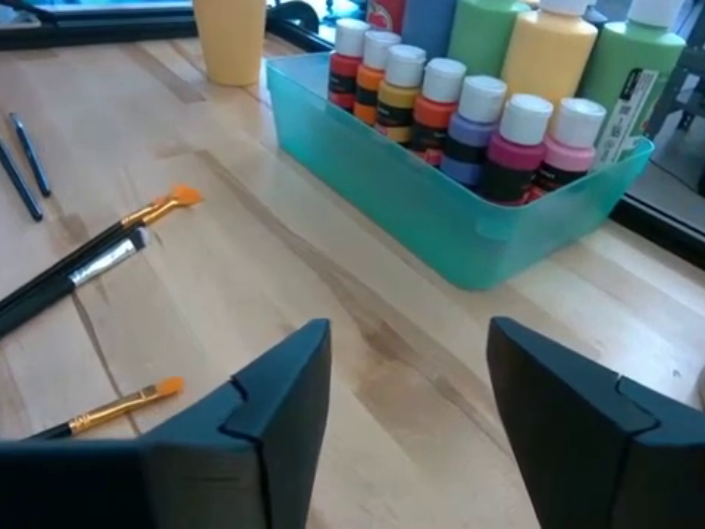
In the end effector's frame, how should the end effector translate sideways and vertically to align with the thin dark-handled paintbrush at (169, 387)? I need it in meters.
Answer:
It's 0.103 m to the left and 0.073 m down.
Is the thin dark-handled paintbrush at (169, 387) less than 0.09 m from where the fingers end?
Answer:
Nope
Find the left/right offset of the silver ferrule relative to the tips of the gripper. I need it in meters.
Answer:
Looks like 0.159 m to the left.
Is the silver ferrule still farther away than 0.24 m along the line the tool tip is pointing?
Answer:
Nope
